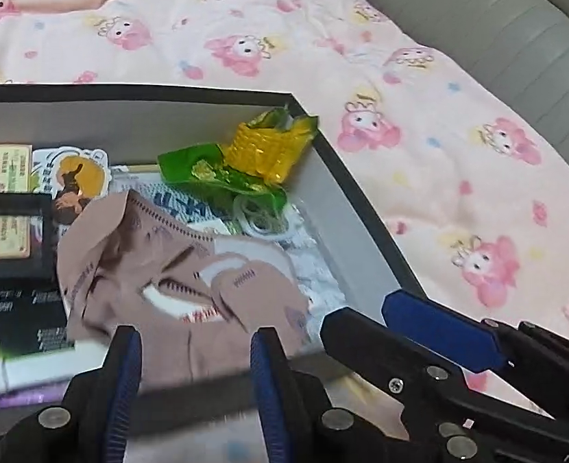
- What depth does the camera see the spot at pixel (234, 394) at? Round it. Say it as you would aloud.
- twenty-two centimetres
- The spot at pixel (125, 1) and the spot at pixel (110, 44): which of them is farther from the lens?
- the spot at pixel (125, 1)
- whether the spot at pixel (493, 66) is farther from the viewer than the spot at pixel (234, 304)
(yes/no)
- yes
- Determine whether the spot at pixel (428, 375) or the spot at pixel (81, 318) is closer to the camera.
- the spot at pixel (428, 375)
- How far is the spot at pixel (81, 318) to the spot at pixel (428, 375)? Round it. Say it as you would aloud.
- seventeen centimetres
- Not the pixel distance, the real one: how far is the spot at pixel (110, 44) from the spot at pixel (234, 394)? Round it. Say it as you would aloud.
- forty-three centimetres
